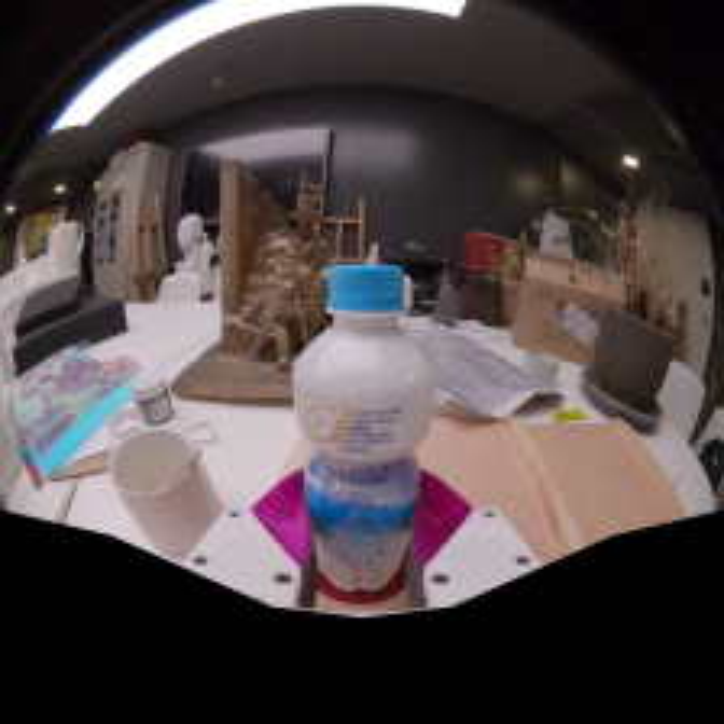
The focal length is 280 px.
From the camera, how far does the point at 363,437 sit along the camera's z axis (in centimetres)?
9.0

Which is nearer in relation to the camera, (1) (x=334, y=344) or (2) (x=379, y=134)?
(1) (x=334, y=344)

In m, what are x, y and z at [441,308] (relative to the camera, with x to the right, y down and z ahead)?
(0.239, -0.160, 0.842)

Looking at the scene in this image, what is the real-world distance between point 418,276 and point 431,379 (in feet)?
7.34

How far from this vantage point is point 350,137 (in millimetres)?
1876

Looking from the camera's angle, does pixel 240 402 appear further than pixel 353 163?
No

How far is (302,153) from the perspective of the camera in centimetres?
187.9

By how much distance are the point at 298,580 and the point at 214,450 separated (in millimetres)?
275

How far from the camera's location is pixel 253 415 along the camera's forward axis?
362 mm

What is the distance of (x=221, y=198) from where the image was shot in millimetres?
386

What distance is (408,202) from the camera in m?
2.09

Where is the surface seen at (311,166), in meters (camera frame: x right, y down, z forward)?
(-0.436, -1.630, 1.930)

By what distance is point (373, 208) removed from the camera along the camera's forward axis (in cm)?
212.6

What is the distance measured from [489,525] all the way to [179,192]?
131.31 inches

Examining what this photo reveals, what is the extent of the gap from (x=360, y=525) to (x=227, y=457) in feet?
0.78

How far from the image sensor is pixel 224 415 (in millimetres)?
352

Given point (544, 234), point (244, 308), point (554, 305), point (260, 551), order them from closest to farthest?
point (260, 551), point (244, 308), point (554, 305), point (544, 234)

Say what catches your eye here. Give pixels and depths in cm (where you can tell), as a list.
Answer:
- white cup [163, 489]
- wooden model [273, 298]: 41.0 cm
- clear plastic water bottle [363, 428]
- small dark-capped jar [150, 402]: 29.1 cm
- plant pot [635, 360]
- colourful book [66, 412]
